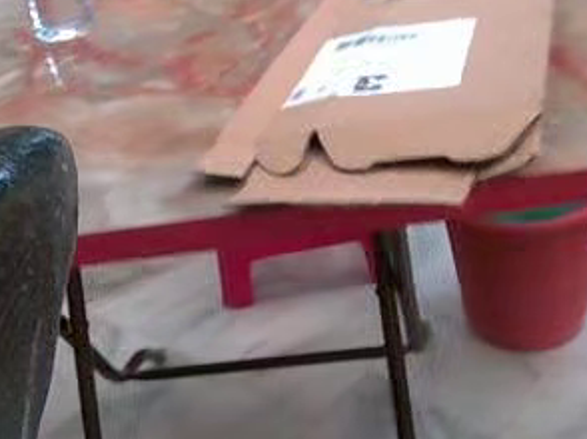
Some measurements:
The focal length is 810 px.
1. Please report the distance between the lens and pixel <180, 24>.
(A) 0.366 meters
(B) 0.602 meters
(B) 0.602 meters
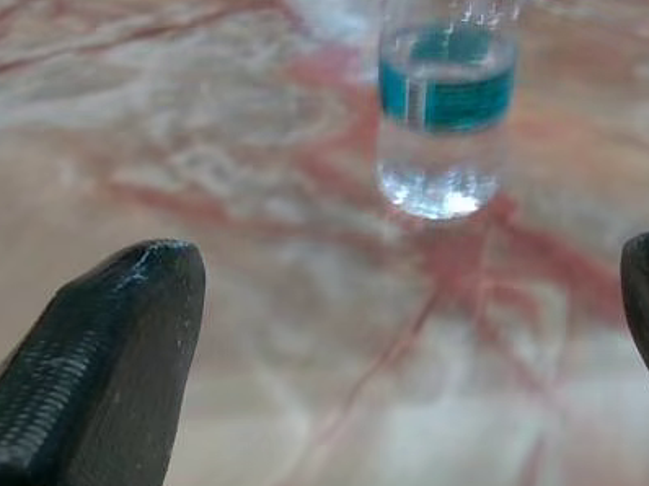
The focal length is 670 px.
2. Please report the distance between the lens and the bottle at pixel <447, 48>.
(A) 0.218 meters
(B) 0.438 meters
(A) 0.218 meters
